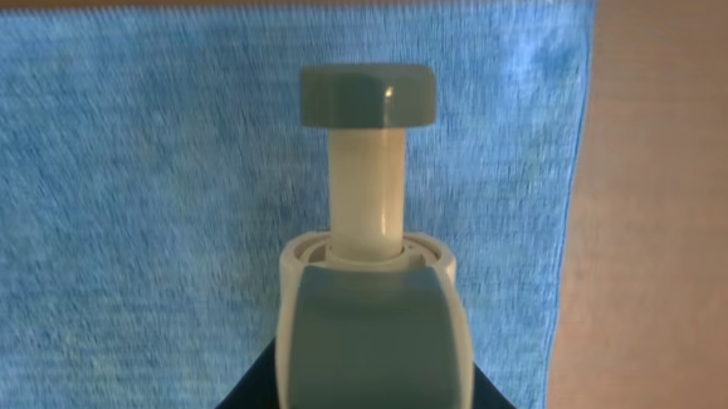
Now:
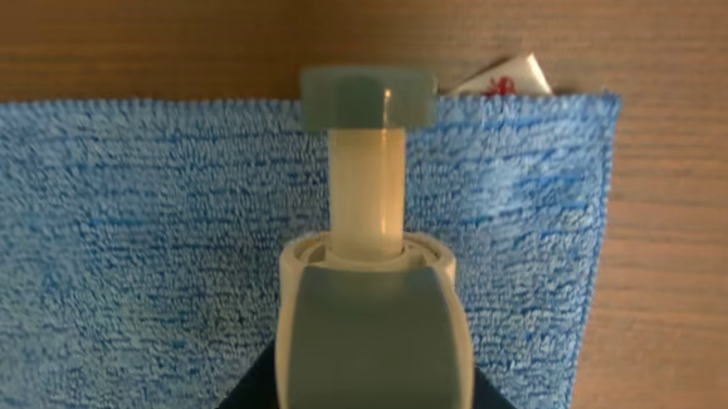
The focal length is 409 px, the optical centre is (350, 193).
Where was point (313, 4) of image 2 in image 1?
out of view
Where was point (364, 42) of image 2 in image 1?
out of view
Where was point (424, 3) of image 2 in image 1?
out of view
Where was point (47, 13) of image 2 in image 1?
out of view
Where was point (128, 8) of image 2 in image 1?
out of view
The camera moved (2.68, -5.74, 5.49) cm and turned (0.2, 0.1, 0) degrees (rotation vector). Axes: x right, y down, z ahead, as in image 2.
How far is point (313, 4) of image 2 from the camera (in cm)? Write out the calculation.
Match in image 1: out of view, so can't triangulate
Depth: about 10.2 cm
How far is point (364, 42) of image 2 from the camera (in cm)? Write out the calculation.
Match in image 1: out of view, so can't triangulate
Depth: about 10.3 cm
